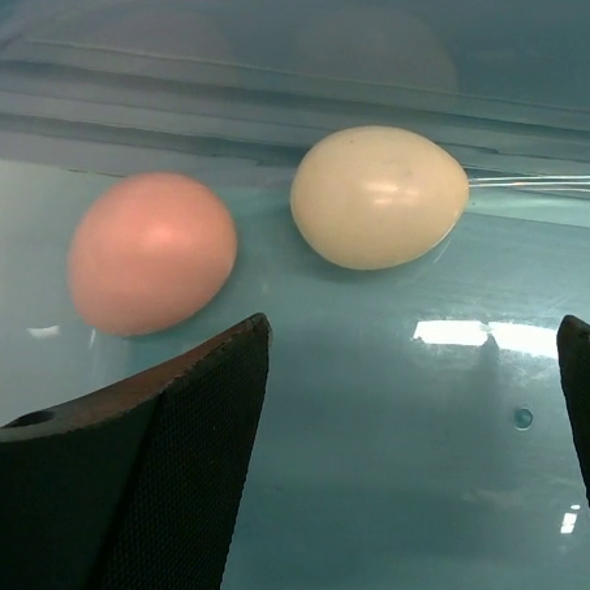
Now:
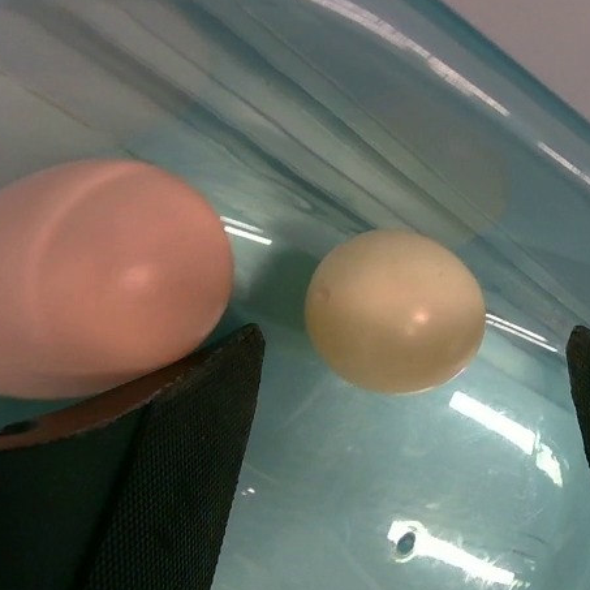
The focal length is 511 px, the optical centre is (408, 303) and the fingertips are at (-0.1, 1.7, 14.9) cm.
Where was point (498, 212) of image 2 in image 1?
[452, 82]
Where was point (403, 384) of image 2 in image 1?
[396, 257]
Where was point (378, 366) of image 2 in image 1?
[364, 249]
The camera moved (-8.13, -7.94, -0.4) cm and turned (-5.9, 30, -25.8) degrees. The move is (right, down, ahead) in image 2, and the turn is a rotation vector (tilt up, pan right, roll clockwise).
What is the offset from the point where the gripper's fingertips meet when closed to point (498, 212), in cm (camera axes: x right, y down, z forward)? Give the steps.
Same point in image 1: (452, 82)
Lens distortion: small
With the camera's turn undone = (452, 82) rotated by (5.9, -30, 25.8) degrees = (295, -11)
Shift in y = -11 - 212 = -223 px
Pixels from centre = -11 - 303 = -314 px
Depth = (focal length * move down - pixels from centre * move ahead) / shift = (511 * (-7.94) - (-314) * (-0.4)) / (-223) = (-4057.34 - 125.6) / (-223) = -4182.94 / (-223) = 18.8 cm
Right of the camera = (x - centre x) * depth / focal length = (498 - 408) * 18.8 / 511 = 3.3 cm
Down from the camera = (y - centre y) * depth / focal length = (212 - 303) * 18.8 / 511 = -3.3 cm
From the fingertips = (right, down, depth) - fingertips = (3.3, -3.3, 18.8) - (-0.1, 1.7, 14.9) = (3.4, -5.0, 3.9) cm
Between the fingers? no
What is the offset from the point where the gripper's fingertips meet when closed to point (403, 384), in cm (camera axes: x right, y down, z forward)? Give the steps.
Same point in image 1: (396, 257)
Lens distortion: small
With the camera's turn undone = (396, 257) rotated by (5.9, -30, 25.8) degrees = (145, 125)
Shift in y = 125 - 384 = -259 px
Pixels from centre = 125 - 303 = -178 px
Depth = (focal length * move down - pixels from centre * move ahead) / shift = (511 * (-7.94) - (-178) * (-0.4)) / (-259) = (-4057.34 - 71.2) / (-259) = -4128.54 / (-259) = 15.9 cm
Right of the camera = (x - centre x) * depth / focal length = (403 - 408) * 15.9 / 511 = -0.2 cm
Down from the camera = (y - centre y) * depth / focal length = (384 - 303) * 15.9 / 511 = 2.5 cm
From the fingertips = (right, down, depth) - fingertips = (-0.2, 2.5, 15.9) - (-0.1, 1.7, 14.9) = (-0.1, 0.8, 1.0) cm
Between the fingers? maybe
